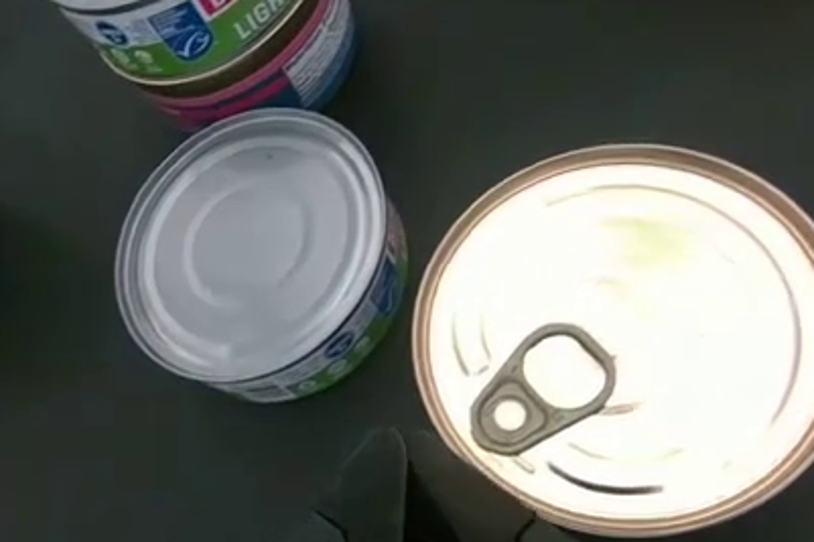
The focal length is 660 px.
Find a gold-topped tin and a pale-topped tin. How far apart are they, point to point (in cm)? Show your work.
Gold-topped tin: pixel (636, 337), depth ≈ 13.7 cm
Pale-topped tin: pixel (260, 246), depth ≈ 18.5 cm
Difference in the image plane ≈ 8.8 cm
Depth difference = 18.5 - 13.7 = 4.8 cm
Total distance = sqrt(difference in the image plane^2 + depth difference^2) = sqrt(8.8^2 + 4.8^2) = 10.0 cm
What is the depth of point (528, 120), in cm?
20.8
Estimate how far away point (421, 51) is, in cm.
23.0
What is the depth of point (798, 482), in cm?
15.6
